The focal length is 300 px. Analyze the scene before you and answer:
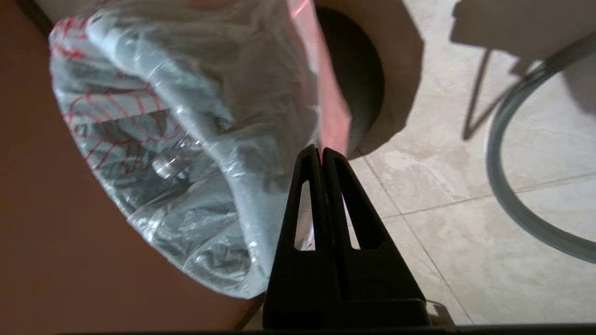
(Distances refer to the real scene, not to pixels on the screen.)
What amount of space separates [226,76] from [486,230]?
16.30 inches

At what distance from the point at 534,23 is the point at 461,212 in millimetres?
243

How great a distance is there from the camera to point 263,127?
0.160 meters

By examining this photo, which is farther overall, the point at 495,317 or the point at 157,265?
the point at 157,265

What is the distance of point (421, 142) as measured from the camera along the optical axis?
0.396 metres

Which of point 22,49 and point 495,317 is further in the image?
point 22,49

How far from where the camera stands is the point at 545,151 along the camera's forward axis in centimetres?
32.1

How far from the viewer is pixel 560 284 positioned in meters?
0.391

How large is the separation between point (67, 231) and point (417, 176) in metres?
0.792

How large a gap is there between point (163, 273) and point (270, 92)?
32.19 inches

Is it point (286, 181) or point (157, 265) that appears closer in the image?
point (286, 181)

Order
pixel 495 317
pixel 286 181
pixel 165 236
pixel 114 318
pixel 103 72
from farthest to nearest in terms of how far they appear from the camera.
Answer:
1. pixel 114 318
2. pixel 495 317
3. pixel 165 236
4. pixel 103 72
5. pixel 286 181

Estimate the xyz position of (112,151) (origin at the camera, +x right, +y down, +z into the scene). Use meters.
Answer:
(-0.199, -0.018, 0.324)

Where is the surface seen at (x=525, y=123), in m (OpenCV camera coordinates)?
(0.244, -0.047, 0.318)

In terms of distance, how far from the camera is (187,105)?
14.4 centimetres

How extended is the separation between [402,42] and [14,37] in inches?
36.39

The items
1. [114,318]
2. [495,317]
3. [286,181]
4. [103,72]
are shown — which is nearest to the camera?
[286,181]

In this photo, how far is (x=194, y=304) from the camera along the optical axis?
85.3 cm

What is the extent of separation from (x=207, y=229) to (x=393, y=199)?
0.286 meters

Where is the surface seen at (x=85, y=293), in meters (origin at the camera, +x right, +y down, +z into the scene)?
(-0.500, 0.296, 0.705)

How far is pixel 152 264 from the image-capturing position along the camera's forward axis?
2.676 ft

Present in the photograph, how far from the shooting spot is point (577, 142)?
0.301 m

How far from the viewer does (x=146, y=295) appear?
783mm
